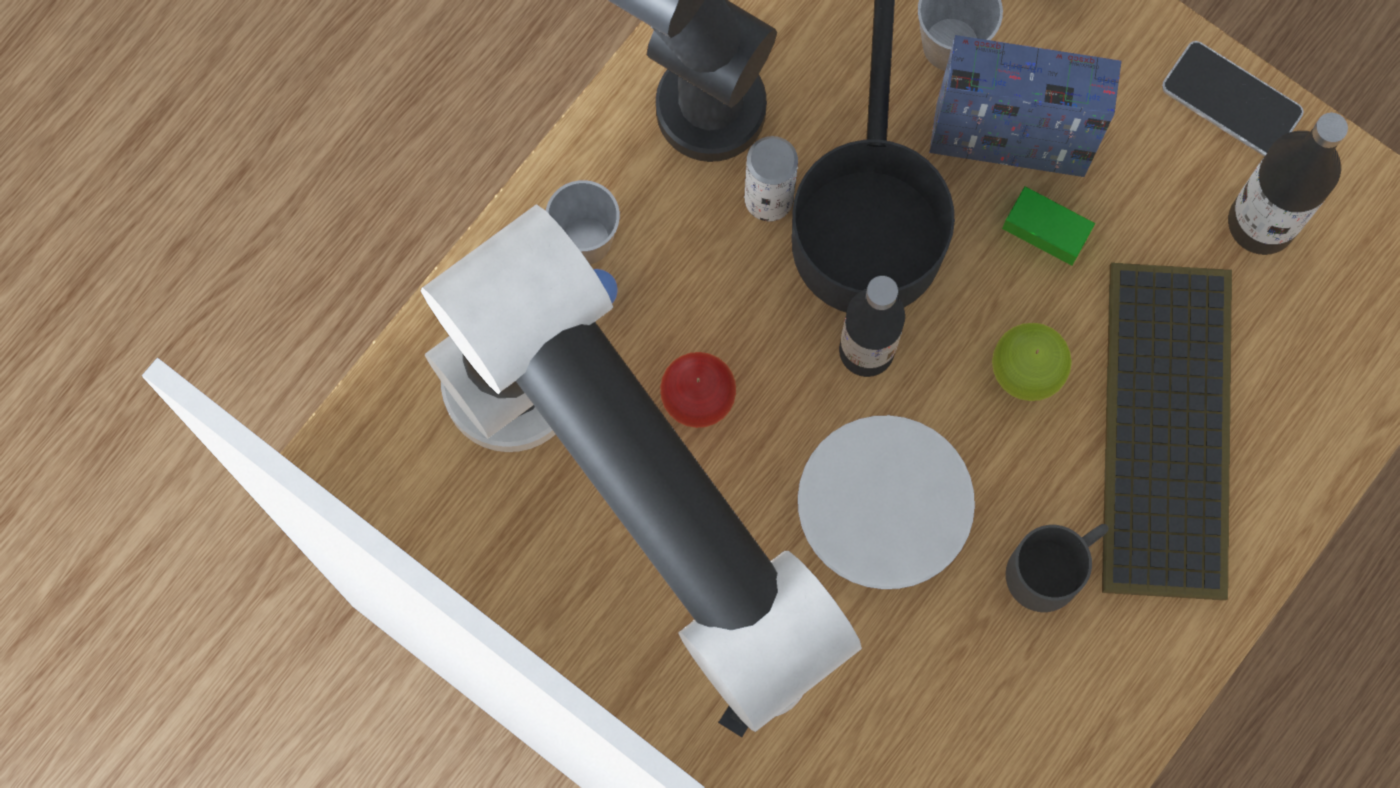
Operator: Camera-to-pot @ (872,203) range? Answer in metres. Number only.
Robot: 2.67
Operator: The cup @ (586,217) closer than 2 m to the lens?
Robot: no
Operator: Tell me the distance from the camera to point (260,15). Answer in metres. Number only.
Robot: 3.64
